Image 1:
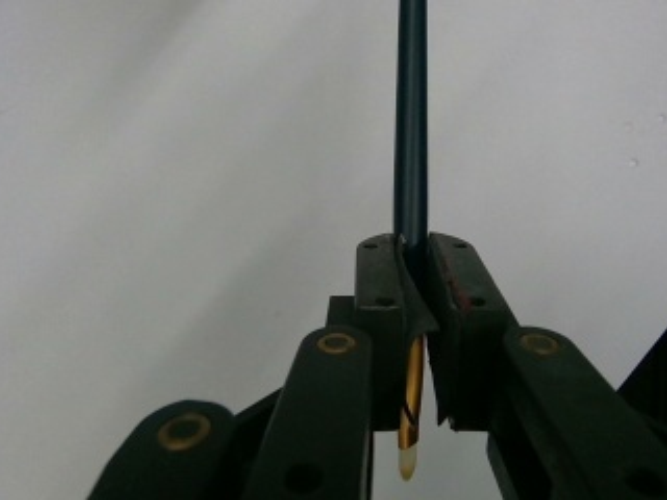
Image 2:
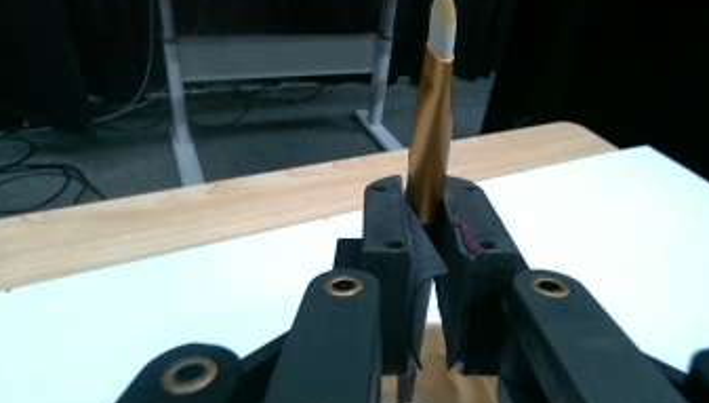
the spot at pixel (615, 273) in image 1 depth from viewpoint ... 0.19 m.
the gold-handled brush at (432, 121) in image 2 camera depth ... 0.09 m.
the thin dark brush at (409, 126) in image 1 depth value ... 0.09 m.
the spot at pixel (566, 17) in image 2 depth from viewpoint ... 1.24 m.
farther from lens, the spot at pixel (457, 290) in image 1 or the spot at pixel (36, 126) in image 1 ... The spot at pixel (36, 126) in image 1.
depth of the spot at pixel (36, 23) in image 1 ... 0.21 m.
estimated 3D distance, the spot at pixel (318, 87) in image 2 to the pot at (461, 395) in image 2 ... 2.14 m.
